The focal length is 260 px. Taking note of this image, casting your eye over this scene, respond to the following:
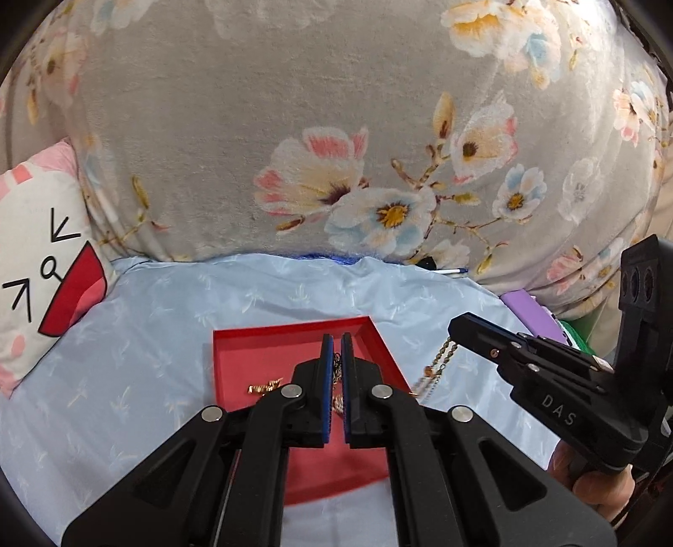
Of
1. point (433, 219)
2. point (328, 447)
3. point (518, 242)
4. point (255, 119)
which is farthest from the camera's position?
point (518, 242)

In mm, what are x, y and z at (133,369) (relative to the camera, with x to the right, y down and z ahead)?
(-296, 141, 272)

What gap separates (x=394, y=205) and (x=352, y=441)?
455 millimetres

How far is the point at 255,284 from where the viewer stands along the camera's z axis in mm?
452

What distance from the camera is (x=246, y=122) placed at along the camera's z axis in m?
0.314

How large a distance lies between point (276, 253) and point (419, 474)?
51.1cm

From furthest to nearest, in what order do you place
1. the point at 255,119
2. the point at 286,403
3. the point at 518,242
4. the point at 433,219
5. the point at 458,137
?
the point at 518,242, the point at 433,219, the point at 458,137, the point at 255,119, the point at 286,403

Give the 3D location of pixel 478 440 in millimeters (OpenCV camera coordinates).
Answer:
(40, 47, 53)

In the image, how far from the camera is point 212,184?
1.237 feet

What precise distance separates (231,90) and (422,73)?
0.276 metres

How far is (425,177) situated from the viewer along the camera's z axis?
427 mm

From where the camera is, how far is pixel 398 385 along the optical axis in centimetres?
33.1

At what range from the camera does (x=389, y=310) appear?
47.3 cm

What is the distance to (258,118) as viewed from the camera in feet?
1.032

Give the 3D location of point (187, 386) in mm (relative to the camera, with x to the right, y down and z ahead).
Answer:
(-204, 155, 288)

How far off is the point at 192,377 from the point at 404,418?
33.9 centimetres

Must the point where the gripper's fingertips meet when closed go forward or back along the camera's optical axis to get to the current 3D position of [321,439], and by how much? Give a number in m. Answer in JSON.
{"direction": "back", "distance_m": 0.064}

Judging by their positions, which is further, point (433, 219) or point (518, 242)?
point (518, 242)

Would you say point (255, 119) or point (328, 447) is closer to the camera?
point (328, 447)

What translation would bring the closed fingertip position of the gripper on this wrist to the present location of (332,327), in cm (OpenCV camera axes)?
(-0.7, 4.9, 26.6)

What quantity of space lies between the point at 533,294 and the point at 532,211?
32.4 centimetres

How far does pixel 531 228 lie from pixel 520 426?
49.3cm

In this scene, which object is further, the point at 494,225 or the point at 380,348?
the point at 494,225

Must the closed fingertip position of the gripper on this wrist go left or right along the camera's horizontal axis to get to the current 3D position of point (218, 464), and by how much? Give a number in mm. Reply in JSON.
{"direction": "left", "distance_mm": 32}

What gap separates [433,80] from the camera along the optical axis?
0.294 m

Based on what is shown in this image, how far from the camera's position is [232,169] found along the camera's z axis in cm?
36.7

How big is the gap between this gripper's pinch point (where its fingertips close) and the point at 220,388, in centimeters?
24.8
